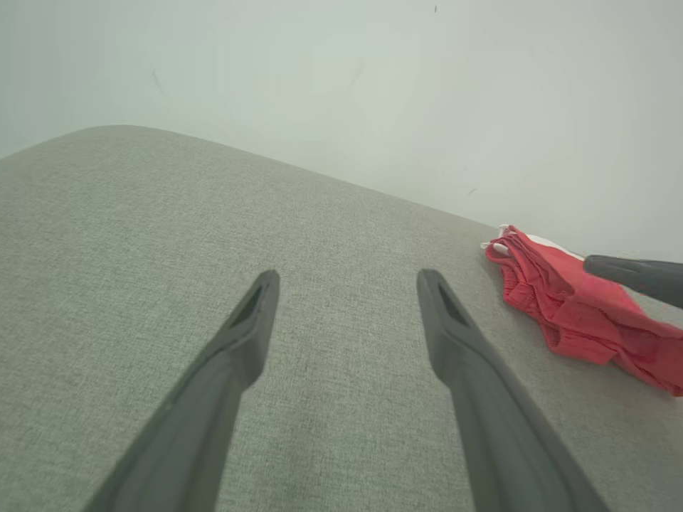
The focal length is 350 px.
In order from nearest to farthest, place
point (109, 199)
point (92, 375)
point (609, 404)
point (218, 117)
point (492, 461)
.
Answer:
point (492, 461)
point (92, 375)
point (609, 404)
point (109, 199)
point (218, 117)

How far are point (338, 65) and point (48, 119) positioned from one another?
1.777 feet

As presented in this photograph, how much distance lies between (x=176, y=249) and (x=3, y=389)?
0.130 m

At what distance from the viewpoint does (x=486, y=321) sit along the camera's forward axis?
0.284m

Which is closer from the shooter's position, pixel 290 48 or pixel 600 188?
pixel 290 48

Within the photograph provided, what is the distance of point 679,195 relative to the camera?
644mm

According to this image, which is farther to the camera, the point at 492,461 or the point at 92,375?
the point at 92,375

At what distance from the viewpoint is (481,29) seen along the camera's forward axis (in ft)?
1.748

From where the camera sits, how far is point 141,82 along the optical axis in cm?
59.0

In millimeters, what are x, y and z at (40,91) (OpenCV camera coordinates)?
(-532, -293, 600)

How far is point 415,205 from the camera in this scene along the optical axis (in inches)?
18.75

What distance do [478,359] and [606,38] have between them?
698 millimetres

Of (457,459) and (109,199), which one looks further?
(109,199)

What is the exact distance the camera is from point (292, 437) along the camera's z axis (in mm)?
178

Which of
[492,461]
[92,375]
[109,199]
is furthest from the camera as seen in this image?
[109,199]

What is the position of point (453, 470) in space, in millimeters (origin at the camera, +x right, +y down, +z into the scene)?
(63, 120, 185)

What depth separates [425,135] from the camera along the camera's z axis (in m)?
0.616

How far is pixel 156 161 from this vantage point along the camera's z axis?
0.373 metres

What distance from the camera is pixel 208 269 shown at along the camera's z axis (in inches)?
9.87

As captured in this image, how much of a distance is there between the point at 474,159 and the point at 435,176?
0.074 meters

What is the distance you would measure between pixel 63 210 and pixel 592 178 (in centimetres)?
79.1

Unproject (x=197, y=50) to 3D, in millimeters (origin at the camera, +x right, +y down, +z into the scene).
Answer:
(-232, -334, 563)

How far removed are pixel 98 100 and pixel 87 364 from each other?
61.5 cm
